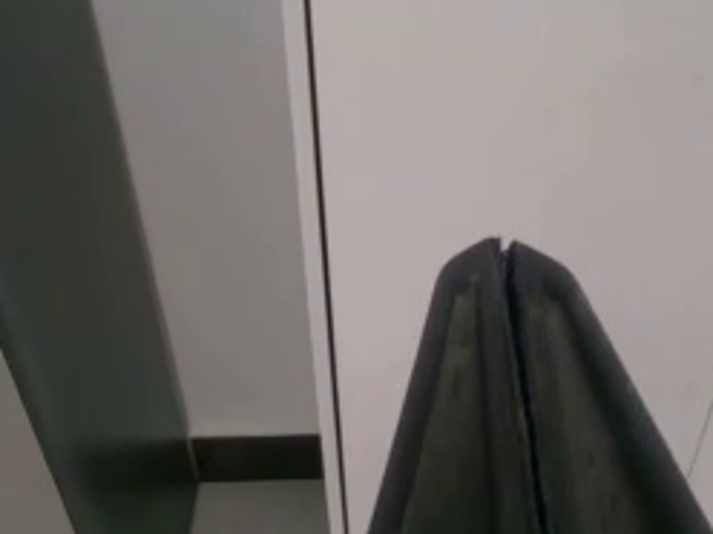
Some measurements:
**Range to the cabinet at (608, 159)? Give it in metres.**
Roughly 0.469 m from the viewpoint.

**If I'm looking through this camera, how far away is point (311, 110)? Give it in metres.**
It's 0.449 m away.

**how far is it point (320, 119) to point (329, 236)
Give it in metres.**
I'd say 0.069 m.

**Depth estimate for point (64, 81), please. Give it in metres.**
I'd say 0.644 m.

